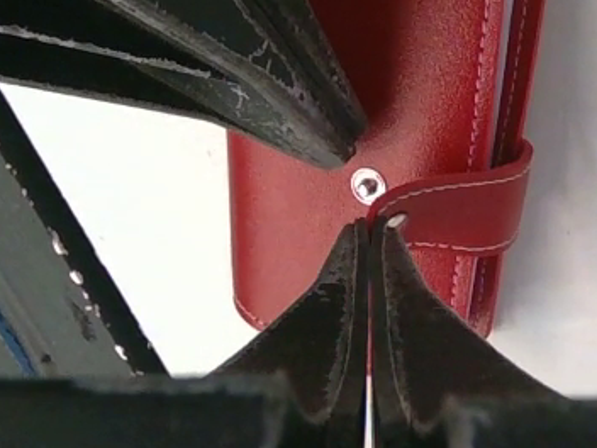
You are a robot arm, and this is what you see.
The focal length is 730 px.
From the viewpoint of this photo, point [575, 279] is 181 mm away.
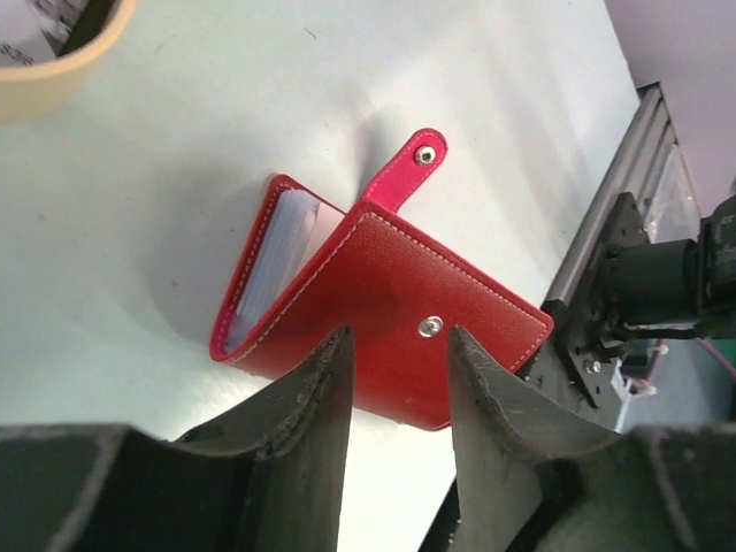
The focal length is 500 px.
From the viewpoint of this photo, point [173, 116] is 174 mm away.
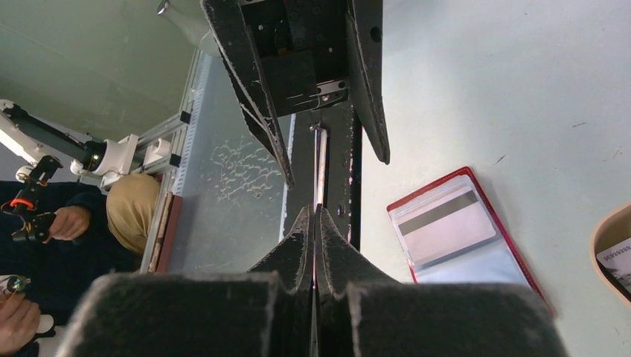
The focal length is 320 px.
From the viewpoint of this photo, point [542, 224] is 290 mm away.
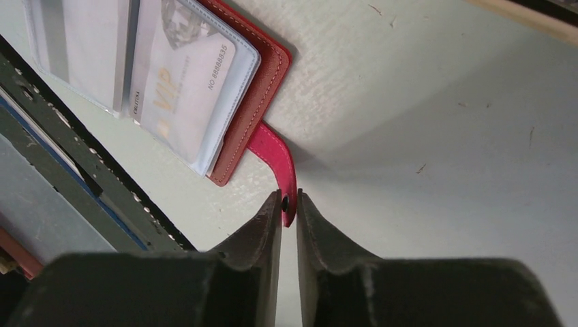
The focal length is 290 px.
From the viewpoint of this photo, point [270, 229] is 94 mm away.
